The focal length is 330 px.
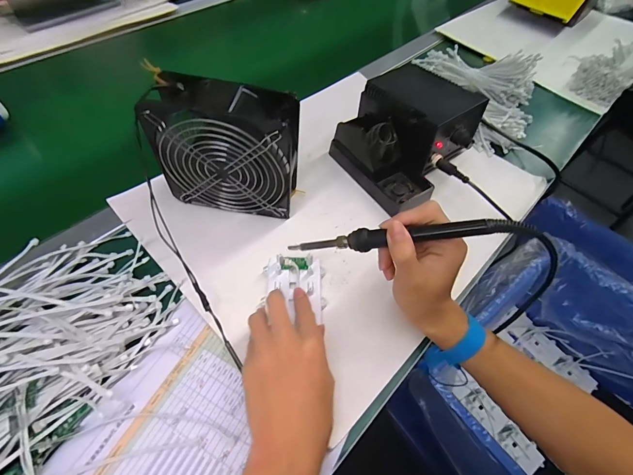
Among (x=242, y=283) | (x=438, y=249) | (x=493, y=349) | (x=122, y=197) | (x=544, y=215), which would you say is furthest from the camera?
(x=544, y=215)

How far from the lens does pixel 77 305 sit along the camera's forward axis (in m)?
0.310

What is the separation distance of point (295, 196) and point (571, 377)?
0.716m

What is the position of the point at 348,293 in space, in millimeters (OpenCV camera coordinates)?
(37, 65, 377)

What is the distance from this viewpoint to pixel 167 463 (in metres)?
0.272

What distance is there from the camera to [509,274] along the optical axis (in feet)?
2.017

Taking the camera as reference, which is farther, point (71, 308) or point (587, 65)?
point (587, 65)

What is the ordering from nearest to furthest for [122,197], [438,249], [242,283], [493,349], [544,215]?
[438,249] → [493,349] → [242,283] → [122,197] → [544,215]

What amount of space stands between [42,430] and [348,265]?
31.7 centimetres

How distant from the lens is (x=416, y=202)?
432 mm

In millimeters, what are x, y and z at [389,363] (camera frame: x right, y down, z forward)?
(80, 138, 358)

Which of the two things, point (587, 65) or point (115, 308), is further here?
point (587, 65)

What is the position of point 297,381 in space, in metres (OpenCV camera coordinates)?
(-0.015, 0.114, 0.258)

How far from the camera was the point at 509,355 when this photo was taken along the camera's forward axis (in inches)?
12.79

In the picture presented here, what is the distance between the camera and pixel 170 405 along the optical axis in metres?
0.297

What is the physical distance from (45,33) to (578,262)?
1.093m

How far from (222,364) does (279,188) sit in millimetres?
192

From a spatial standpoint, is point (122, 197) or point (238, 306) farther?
point (122, 197)

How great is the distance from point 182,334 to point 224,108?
22.6cm

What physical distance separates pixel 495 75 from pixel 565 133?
19.1cm

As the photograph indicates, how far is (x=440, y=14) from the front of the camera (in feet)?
5.473

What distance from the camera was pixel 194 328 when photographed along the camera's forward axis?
337 millimetres

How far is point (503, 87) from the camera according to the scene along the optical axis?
556 mm
